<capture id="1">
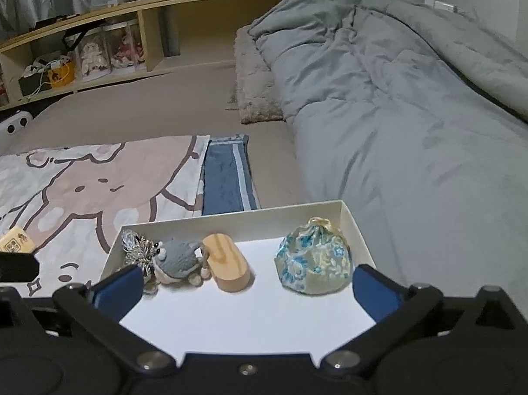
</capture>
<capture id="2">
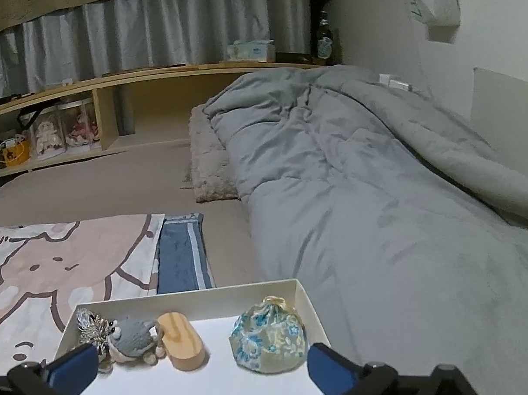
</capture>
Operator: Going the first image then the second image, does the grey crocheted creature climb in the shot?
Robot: no
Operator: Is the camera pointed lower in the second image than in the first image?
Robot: no
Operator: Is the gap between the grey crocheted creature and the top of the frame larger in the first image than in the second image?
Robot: no
